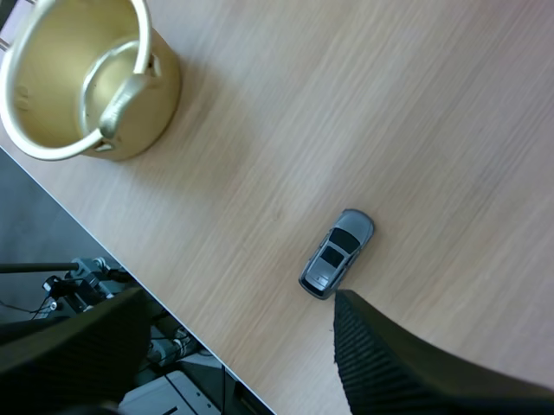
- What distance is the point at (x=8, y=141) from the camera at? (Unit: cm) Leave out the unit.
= 39.5
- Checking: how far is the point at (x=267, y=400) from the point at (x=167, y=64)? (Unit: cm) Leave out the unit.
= 28.6
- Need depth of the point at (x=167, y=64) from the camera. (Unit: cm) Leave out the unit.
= 29.0
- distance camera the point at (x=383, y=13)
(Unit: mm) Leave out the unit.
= 261
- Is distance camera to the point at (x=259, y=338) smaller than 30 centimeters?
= yes
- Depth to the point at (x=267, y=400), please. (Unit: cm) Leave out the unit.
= 24.8
